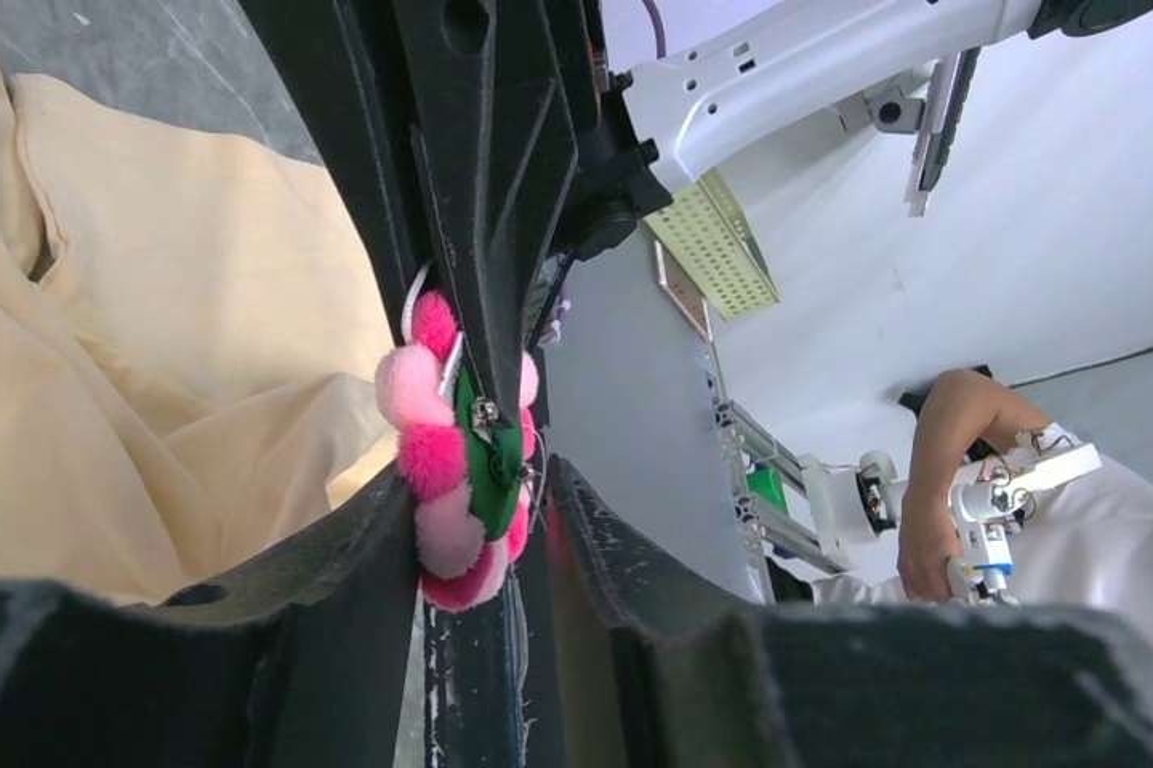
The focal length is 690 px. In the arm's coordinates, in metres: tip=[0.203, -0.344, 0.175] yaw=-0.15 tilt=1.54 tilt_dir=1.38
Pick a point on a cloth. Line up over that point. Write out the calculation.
Cloth: at (108, 420)
Going straight down, the gripper lands at: (485, 469)
Offset right in the picture ≈ -0.041 m
Offset up in the picture ≈ 0.043 m
Picture right, in the arm's axes = (cos(yaw), sin(yaw)) = (cos(-0.15), sin(-0.15)) = (0.989, -0.149)
Picture up, in the arm's axes = (-sin(yaw), cos(yaw)) = (0.149, 0.989)
Move = offset right × picture right + offset up × picture up = -0.041 × (0.989, -0.149) + 0.043 × (0.149, 0.989) = (-0.034, 0.049) m
Target = tip + move = (0.203, -0.344) + (-0.034, 0.049) = (0.169, -0.295) m
Distance to move = √((-0.034)² + 0.049²) = 0.060 m
Lined up before the move (within 0.02 m)? 0.060 ≥ 0.02, so no
